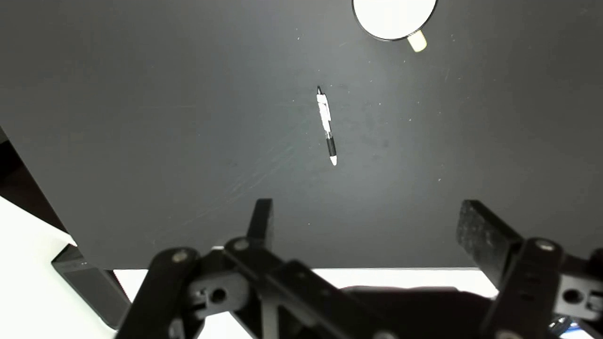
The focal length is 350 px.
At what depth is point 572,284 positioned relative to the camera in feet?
0.366

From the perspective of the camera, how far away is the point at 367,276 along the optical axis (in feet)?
2.503

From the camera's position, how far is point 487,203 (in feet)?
2.047

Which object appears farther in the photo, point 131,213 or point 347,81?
point 131,213

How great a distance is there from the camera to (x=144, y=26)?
0.517m

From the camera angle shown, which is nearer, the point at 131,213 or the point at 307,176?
the point at 307,176

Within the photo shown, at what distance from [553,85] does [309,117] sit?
362mm

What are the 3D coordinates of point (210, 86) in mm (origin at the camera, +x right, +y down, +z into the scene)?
(-149, -137, 557)

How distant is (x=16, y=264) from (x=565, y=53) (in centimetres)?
159.4

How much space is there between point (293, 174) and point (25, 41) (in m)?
0.479

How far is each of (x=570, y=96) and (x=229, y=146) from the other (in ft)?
1.768

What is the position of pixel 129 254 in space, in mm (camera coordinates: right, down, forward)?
(-400, 190, 794)

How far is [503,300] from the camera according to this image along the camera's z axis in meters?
0.082

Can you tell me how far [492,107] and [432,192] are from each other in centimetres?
17.6

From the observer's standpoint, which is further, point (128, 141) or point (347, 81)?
point (128, 141)

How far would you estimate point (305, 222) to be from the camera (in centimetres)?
69.1

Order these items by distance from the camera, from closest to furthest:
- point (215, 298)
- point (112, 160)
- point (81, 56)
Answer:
point (215, 298) < point (81, 56) < point (112, 160)

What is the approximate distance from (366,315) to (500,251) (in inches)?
3.09

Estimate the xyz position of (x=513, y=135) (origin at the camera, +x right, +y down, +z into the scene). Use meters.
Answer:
(0.335, -0.057, 0.551)

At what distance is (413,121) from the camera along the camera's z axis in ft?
1.818

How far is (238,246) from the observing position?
113 millimetres

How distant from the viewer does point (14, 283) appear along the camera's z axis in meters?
1.167

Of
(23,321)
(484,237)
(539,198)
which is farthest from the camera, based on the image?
(23,321)
